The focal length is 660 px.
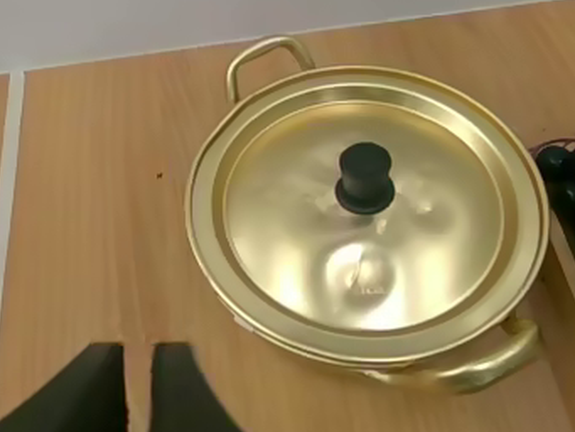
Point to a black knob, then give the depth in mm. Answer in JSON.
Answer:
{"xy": [366, 179], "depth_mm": 298}

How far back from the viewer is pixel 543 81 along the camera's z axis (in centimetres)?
46.4

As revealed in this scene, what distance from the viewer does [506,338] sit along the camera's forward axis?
0.962ft

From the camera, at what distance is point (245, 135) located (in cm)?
34.8

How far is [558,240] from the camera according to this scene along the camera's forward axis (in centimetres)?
36.6

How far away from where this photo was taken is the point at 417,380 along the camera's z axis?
27.5 centimetres

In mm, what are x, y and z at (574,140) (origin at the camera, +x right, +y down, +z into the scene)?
(179, -47, 434)

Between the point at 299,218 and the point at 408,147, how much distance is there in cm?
7.0

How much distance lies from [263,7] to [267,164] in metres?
0.181

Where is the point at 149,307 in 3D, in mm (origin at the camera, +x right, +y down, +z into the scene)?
(-80, 53, 374)

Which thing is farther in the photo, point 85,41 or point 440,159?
point 85,41

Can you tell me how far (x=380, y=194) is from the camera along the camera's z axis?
316 millimetres

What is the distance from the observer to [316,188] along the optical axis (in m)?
0.324

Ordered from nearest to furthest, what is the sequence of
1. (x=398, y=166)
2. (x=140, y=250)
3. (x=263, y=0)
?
(x=398, y=166)
(x=140, y=250)
(x=263, y=0)

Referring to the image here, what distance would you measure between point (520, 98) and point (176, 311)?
268 millimetres

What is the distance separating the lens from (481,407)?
34.3cm

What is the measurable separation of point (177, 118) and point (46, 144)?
0.094 m
